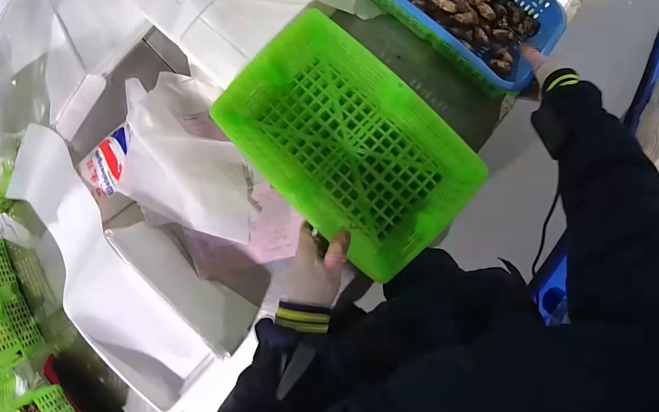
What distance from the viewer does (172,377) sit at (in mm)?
571

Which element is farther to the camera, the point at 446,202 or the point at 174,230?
the point at 174,230

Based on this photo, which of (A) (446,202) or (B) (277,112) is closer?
(A) (446,202)

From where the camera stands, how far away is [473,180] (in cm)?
47.5

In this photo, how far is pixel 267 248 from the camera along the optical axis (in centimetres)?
61.9

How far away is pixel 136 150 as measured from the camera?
0.564 meters

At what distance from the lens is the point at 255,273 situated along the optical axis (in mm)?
623

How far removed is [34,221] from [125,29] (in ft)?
1.631

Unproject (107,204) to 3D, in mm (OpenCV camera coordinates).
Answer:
(-427, 12, 604)

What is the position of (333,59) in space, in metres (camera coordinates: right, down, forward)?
(0.005, -0.237, 0.558)

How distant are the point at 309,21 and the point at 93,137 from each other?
55.8 cm

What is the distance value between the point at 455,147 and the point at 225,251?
16.34 inches

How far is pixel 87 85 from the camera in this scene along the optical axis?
0.620m

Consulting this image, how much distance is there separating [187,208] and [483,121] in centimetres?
54.4

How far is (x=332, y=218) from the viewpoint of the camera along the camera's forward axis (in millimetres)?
546

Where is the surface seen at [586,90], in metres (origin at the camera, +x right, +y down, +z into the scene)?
(0.355, -0.146, 0.387)

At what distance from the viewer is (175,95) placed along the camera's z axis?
0.611m

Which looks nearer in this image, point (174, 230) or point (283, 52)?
point (283, 52)

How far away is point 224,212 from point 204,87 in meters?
0.221

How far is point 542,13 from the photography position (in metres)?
0.506

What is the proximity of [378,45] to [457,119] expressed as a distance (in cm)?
19.5
